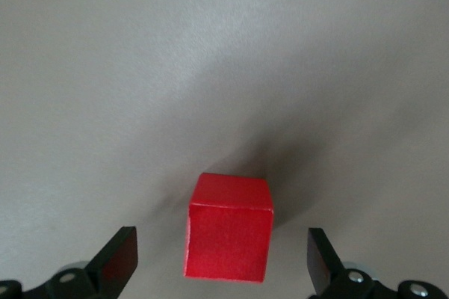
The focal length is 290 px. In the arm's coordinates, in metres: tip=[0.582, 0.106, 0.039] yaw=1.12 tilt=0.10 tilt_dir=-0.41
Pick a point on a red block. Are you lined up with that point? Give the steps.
Red block: pixel (228, 228)
Spot straight below the gripper: (223, 234)
Error right in the picture ≈ 0.004 m
Error up in the picture ≈ 0.011 m
Picture right, in the arm's axes = (cos(yaw), sin(yaw)) = (cos(1.12), sin(1.12)) = (0.436, 0.900)
Picture up, in the arm's axes = (-sin(yaw), cos(yaw)) = (-0.900, 0.436)
Move = error right × picture right + error up × picture up = 0.004 × (0.436, 0.900) + 0.011 × (-0.900, 0.436) = (-0.008, 0.008) m
New position = tip + move = (0.582, 0.106) + (-0.008, 0.008) = (0.574, 0.114) m
Distance to move = √((-0.008)² + 0.008²) = 0.011 m
Lined up (within 0.02 m)? 0.011 < 0.02, so yes
